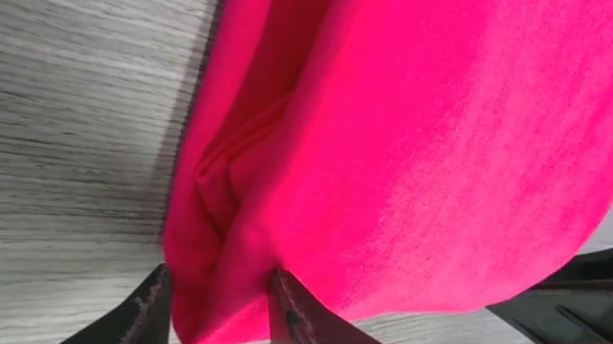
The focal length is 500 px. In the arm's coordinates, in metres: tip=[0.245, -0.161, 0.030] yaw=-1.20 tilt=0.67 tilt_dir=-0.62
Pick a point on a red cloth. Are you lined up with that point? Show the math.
Red cloth: at (414, 132)
Spot straight below the gripper: (223, 277)
Gap right in the picture ~ 0.062 m
Gap up in the picture ~ 0.037 m
Picture right, in the arm's axes = (cos(yaw), sin(yaw)) = (cos(-1.20), sin(-1.20)) = (0.362, -0.932)
Picture up, in the arm's axes = (-sin(yaw), cos(yaw)) = (0.932, 0.362)
Move = gap right * picture right + gap up * picture up = 0.062 * (0.362, -0.932) + 0.037 * (0.932, 0.362) = (0.057, -0.044) m
New position = tip + move = (0.245, -0.161) + (0.057, -0.044) = (0.302, -0.205) m
Distance to move = sqrt(0.057**2 + (-0.044)**2) = 0.072 m
Lined up (within 0.02 m)? 0.072 >= 0.02, so no
